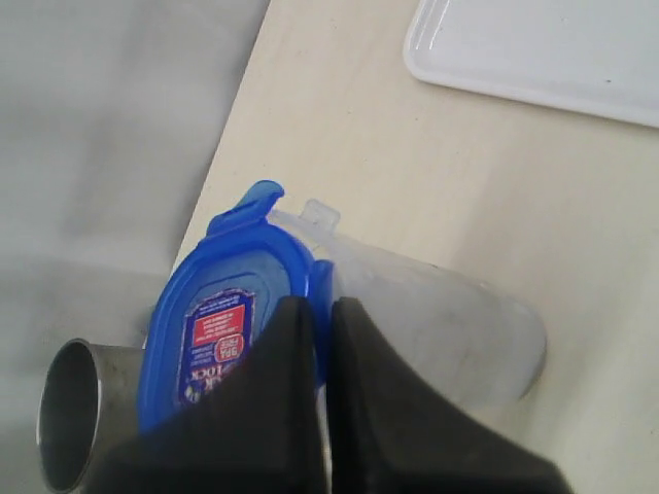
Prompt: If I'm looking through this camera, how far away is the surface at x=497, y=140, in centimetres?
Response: 30.4 cm.

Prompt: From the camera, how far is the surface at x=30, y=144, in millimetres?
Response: 424 mm.

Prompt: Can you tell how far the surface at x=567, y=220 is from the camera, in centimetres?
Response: 26.6 cm.

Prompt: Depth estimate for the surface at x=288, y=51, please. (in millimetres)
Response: 469 mm.

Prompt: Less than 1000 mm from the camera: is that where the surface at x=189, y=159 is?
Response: Yes.

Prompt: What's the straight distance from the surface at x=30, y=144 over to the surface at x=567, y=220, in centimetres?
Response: 40.8 cm.

